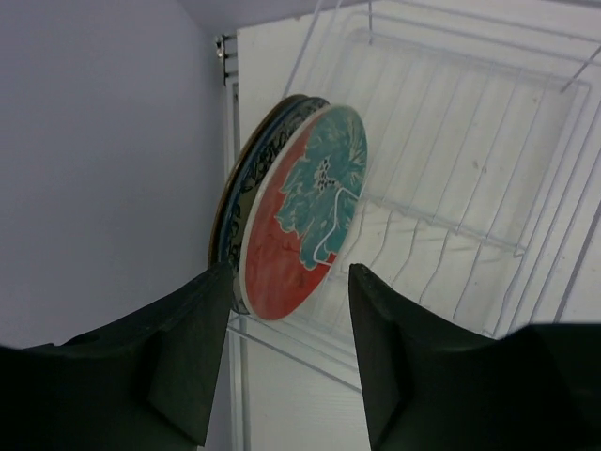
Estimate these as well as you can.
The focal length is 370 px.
The surface at (69, 248) lies at a distance from the red-and-teal plate near (305, 210) of about 8.1 inches.
The camera sees the red-and-teal plate near (305, 210) at a depth of 14.2 inches.
The range from the camera to the surface at (137, 269) is 14.6 inches.
When the surface at (493, 138) and the surface at (253, 104) are compared by camera distance, the farther is the surface at (253, 104).
Of the surface at (19, 269) and the surface at (69, 248), the one farther from the camera is the surface at (69, 248).
